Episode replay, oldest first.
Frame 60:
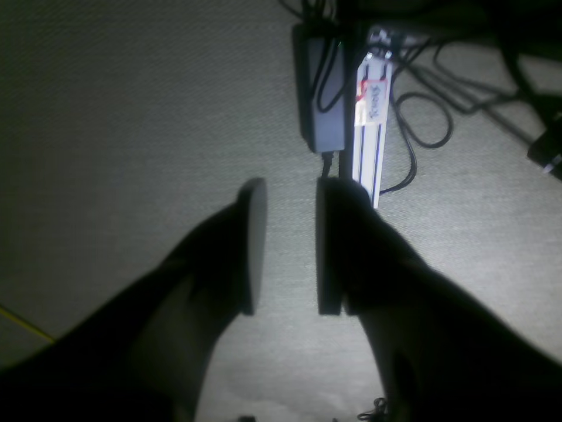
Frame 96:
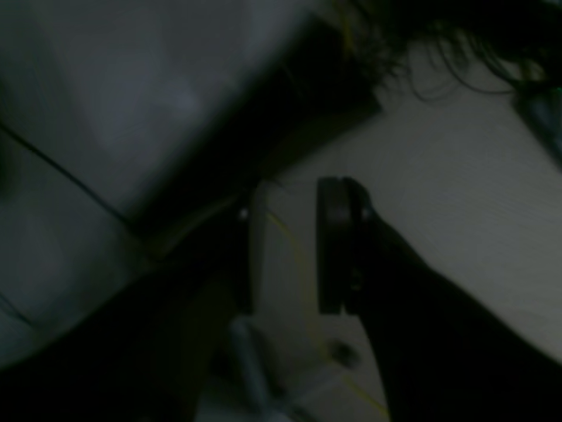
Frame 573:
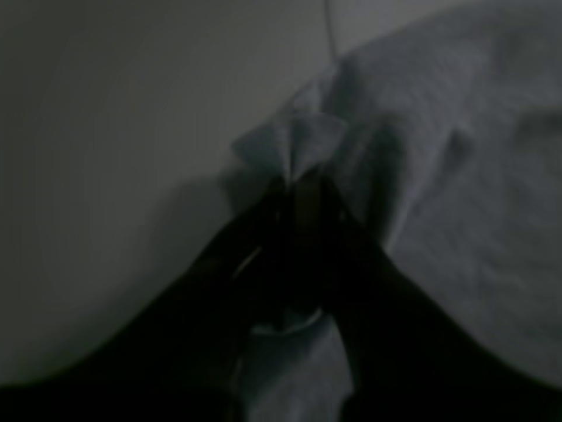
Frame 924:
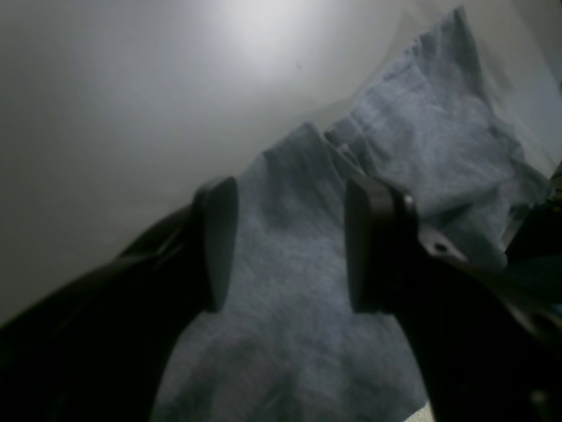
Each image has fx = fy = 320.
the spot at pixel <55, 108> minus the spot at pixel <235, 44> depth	-61 mm.
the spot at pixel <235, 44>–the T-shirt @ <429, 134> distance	176 mm.
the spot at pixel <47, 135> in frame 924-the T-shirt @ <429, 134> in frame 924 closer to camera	The spot at pixel <47, 135> in frame 924.
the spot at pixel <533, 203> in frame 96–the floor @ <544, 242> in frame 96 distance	23 mm.
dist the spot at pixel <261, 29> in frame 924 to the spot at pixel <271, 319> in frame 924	227 mm.
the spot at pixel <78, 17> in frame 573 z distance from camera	121 mm.
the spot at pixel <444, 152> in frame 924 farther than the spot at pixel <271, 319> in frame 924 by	75 mm.
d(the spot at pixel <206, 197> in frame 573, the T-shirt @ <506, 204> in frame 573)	127 mm.
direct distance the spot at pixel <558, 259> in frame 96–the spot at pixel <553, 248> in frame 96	7 mm.
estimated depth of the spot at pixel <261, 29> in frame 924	264 mm.
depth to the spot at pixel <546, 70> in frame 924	455 mm.
